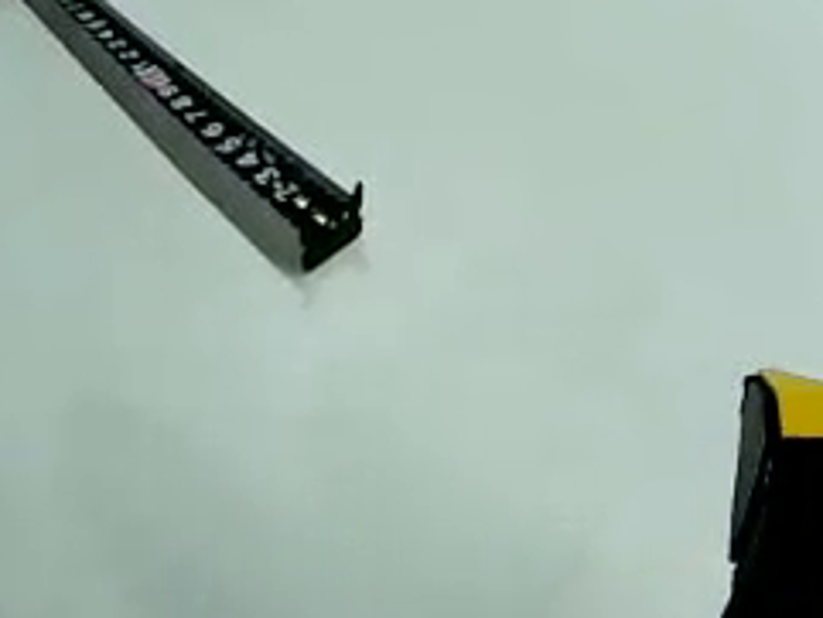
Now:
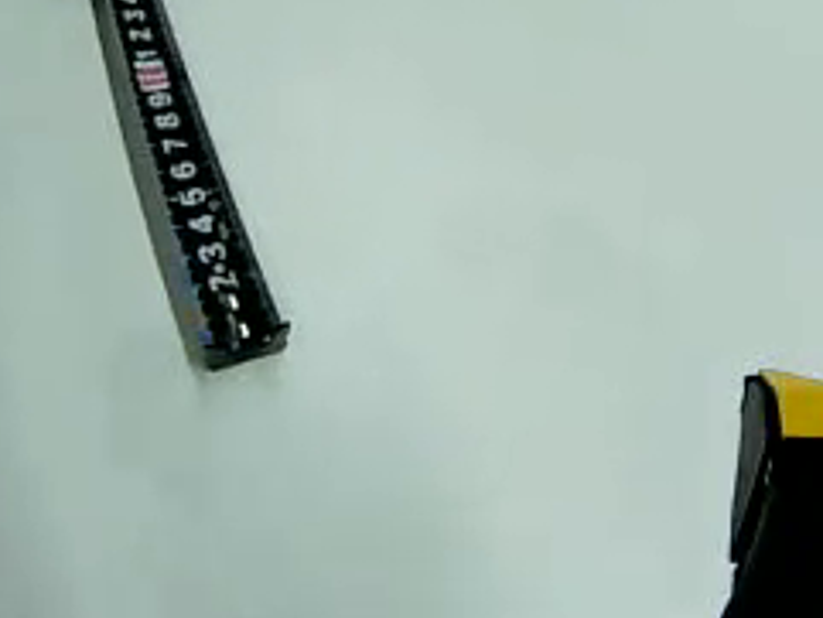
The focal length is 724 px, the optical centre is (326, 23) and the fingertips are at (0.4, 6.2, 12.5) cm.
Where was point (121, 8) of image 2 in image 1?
[104, 42]
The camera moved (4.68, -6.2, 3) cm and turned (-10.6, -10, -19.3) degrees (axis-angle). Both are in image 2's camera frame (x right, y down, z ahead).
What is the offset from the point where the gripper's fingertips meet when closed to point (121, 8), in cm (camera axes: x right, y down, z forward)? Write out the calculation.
Same point in image 1: (104, 42)
Lens distortion: small
Without the rotation = (104, 42) rotated by (10.6, 10, 19.3) degrees = (260, -142)
Shift in y = -142 − 8 = -150 px
Pixels from centre = -142 − 23 = -165 px
Depth = (focal length × move down − pixels from centre × move ahead) / shift = (724 × (-6.2) − (-165) × 3) / (-150) = (-4488.8 − (-495)) / (-150) = -3993.8 / (-150) = 26.6 cm
Right of the camera ≈ -7.8 cm
Down from the camera ≈ -0.6 cm
Offset = (right, down, depth) − fingertips = (-7.8, -0.6, 26.6) − (0.4, 6.2, 12.5) = (-8.2, -6.8, 14.1) cm
Between the fingers? no
